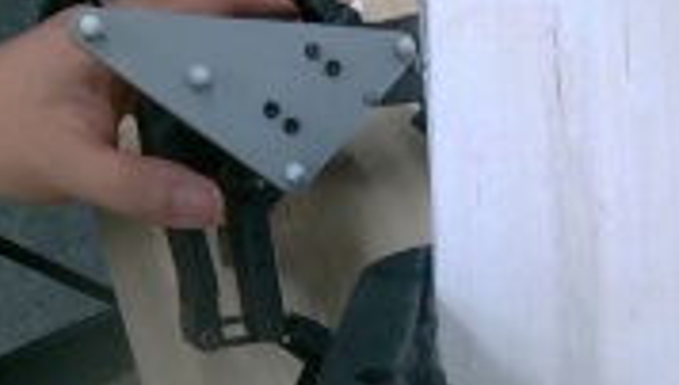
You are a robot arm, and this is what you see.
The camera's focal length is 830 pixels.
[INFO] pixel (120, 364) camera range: 21 in
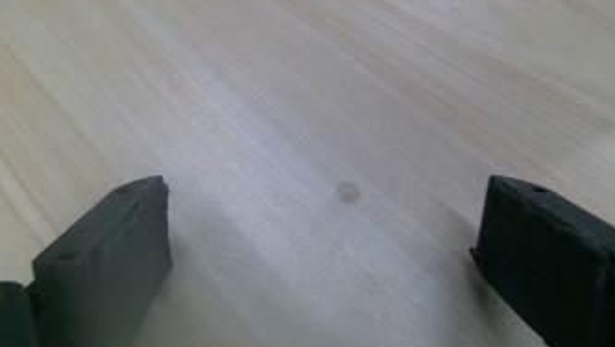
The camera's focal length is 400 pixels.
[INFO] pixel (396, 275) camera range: 4 in
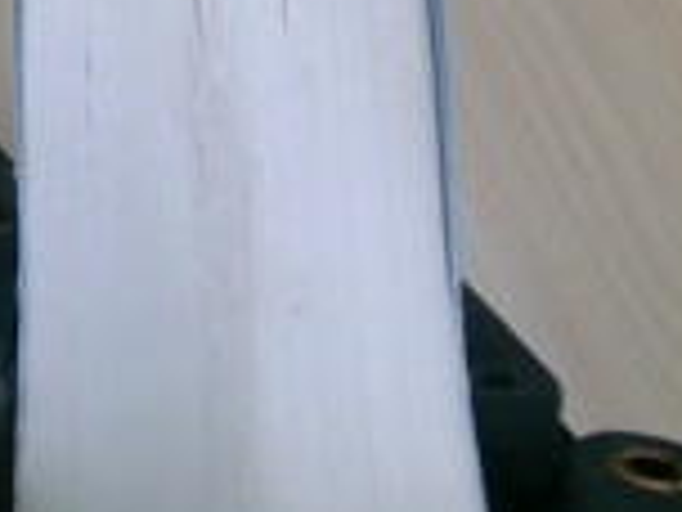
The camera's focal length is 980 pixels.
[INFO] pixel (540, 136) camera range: 14 in
